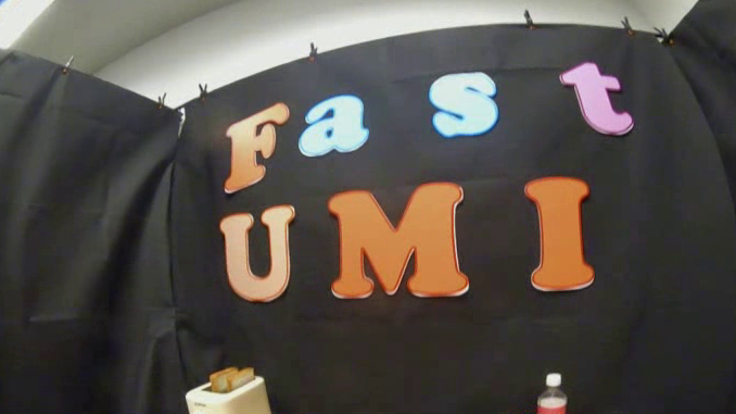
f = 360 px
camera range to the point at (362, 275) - 0.85m.
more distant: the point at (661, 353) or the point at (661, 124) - The point at (661, 124).
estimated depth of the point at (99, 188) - 0.94m.
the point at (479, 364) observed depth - 0.69m.
